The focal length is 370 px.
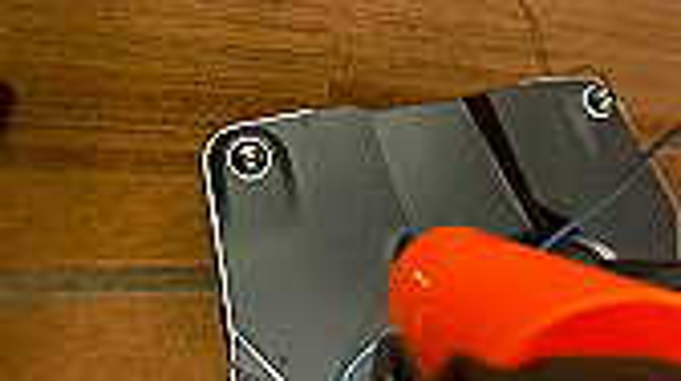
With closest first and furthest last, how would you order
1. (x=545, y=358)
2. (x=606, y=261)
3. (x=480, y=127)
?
(x=545, y=358), (x=606, y=261), (x=480, y=127)

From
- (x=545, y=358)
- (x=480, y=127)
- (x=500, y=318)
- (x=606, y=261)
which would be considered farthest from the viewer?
(x=480, y=127)

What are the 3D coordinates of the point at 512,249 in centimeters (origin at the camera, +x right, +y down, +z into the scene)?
(6.7, 2.3, 14.2)

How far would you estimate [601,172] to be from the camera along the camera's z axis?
544 millimetres

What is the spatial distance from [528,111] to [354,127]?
277 millimetres

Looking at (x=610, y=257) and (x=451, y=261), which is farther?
(x=610, y=257)

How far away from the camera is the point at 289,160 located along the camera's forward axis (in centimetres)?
45.6

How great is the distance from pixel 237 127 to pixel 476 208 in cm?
34.0

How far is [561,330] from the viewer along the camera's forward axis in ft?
0.42

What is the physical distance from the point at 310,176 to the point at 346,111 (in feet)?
0.36

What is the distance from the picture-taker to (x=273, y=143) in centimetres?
46.0

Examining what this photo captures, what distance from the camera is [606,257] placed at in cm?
38.6

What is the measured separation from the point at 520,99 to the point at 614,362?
0.56m

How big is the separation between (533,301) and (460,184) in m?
0.43

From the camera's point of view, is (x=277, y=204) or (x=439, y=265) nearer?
(x=439, y=265)

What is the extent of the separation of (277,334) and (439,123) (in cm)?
37.3

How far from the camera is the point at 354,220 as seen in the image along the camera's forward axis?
44.5 centimetres

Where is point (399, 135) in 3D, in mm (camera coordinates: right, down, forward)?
(85, -79, 530)

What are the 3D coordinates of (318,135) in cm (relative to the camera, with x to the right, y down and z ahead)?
(-2.9, -7.1, 47.7)

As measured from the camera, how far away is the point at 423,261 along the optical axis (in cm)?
15.6

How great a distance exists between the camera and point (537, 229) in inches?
19.80

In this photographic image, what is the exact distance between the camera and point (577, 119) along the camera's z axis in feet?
1.85

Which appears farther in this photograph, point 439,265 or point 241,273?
point 241,273
